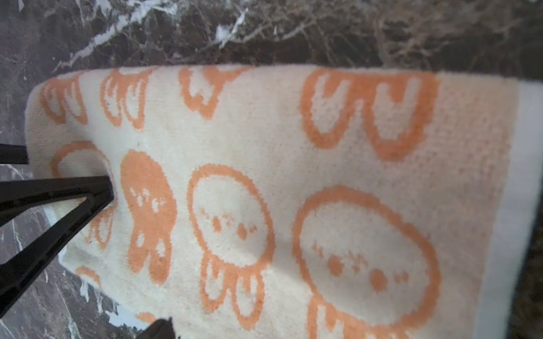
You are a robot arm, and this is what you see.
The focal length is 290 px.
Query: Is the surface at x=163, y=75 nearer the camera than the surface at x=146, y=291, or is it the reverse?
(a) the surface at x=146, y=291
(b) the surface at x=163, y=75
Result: (b) the surface at x=163, y=75
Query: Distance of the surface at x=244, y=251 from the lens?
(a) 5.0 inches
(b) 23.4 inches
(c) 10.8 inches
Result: (a) 5.0 inches
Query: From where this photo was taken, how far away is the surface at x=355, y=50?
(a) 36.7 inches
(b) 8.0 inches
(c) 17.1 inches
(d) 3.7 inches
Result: (d) 3.7 inches
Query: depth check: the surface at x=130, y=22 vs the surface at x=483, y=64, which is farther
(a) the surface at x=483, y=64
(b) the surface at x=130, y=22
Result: (b) the surface at x=130, y=22
